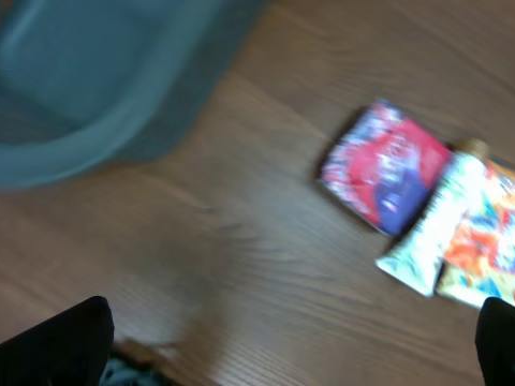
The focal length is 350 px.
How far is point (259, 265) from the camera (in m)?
0.446
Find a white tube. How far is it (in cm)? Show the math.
Location: (412, 262)
Opposite edges: (402, 281), (486, 144)
Size in pixels = √((486 − 402)² + (281 − 144)²) = 161 px
Physical size ≈ 20.9 cm
Distance = focal length × physical size ÷ size in pixels = 350 × 20.9 ÷ 161 = 45.4 cm
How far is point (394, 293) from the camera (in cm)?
46.8
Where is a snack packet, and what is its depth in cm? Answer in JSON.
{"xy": [500, 250], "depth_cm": 45.4}
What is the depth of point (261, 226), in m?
0.449
